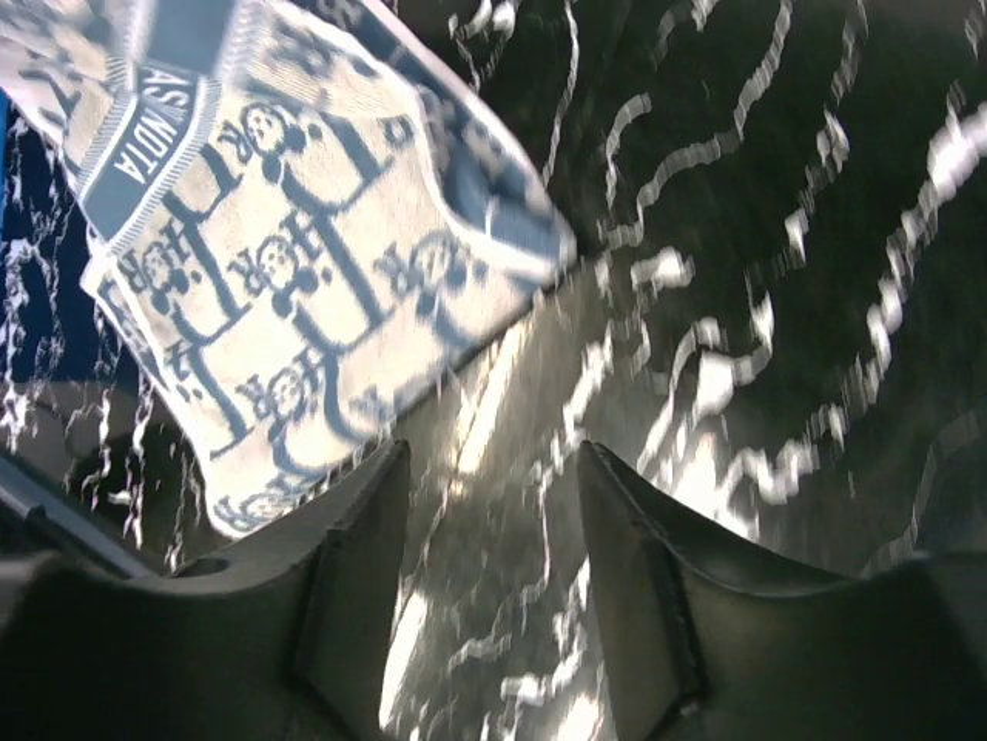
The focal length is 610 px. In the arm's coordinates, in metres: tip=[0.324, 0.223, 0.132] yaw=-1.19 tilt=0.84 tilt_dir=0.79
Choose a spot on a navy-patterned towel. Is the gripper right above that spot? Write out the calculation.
Navy-patterned towel: at (316, 216)
Going straight down, the gripper lands at: (608, 392)
Error right in the picture ≈ -0.144 m
Error up in the picture ≈ 0.081 m
Picture right, in the arm's axes = (cos(yaw), sin(yaw)) = (cos(-1.19), sin(-1.19)) = (0.372, -0.928)
Picture up, in the arm's axes = (-sin(yaw), cos(yaw)) = (0.928, 0.372)
Move = error right * picture right + error up * picture up = -0.144 * (0.372, -0.928) + 0.081 * (0.928, 0.372) = (0.022, 0.164) m
Target = tip + move = (0.324, 0.223) + (0.022, 0.164) = (0.346, 0.387) m
Length of the move = sqrt(0.022^2 + 0.164^2) = 0.165 m
Lined up (within 0.02 m)? 0.165 >= 0.02, so no
